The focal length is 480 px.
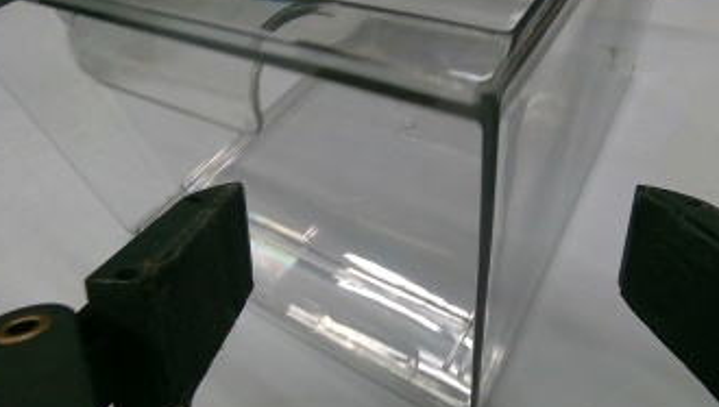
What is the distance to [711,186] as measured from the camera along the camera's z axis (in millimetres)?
170

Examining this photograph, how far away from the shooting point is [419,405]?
0.138 m

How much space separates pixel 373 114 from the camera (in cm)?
23.0

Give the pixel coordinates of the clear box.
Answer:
[371, 216]

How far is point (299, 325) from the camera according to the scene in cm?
16.2

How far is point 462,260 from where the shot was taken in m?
0.168

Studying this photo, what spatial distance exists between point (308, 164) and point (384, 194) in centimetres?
4.1

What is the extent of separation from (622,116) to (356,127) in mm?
121

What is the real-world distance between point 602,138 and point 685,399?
10.3 centimetres

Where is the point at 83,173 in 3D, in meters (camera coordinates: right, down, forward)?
(-0.096, -0.011, 0.172)

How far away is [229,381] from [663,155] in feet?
0.602

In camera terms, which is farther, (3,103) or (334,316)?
(3,103)

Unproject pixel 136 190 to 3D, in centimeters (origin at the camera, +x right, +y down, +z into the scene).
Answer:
(-8.6, -0.5, 19.1)

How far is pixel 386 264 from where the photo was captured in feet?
0.566

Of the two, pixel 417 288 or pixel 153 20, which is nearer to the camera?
pixel 153 20

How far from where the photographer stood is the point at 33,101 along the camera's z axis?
150 millimetres

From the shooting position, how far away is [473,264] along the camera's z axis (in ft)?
0.545

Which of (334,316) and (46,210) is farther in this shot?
(46,210)
